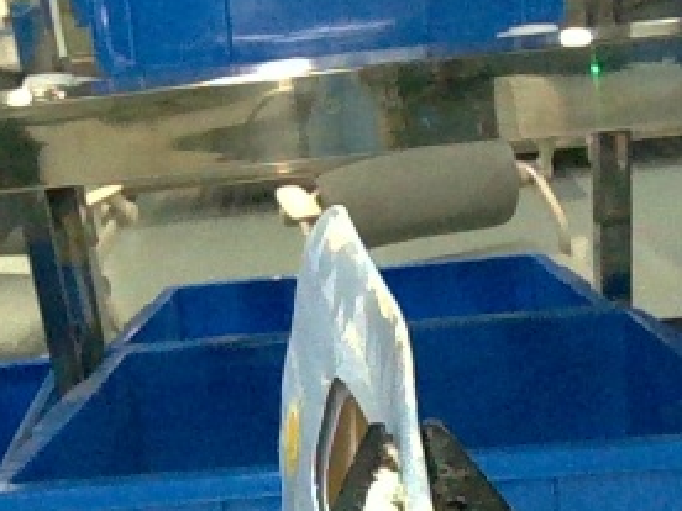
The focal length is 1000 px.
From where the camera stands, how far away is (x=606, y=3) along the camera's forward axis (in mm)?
1087

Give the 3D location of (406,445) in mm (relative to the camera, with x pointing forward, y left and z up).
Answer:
(93, -6, -18)

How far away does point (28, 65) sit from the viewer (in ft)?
3.531

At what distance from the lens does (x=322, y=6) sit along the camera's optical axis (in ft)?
2.237

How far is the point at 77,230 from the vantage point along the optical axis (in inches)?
45.57

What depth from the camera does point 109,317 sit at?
4.007 ft

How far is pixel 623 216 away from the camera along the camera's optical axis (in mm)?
1161

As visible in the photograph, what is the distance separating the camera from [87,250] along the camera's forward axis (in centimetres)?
115.8

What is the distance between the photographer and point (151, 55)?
2.287 ft

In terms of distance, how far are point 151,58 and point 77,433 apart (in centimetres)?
27.8

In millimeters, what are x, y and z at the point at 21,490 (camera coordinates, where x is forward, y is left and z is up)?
(571, 184, -136)

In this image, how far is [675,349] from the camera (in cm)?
74.5

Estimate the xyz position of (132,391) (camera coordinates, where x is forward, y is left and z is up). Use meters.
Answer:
(0.880, 0.183, -0.120)
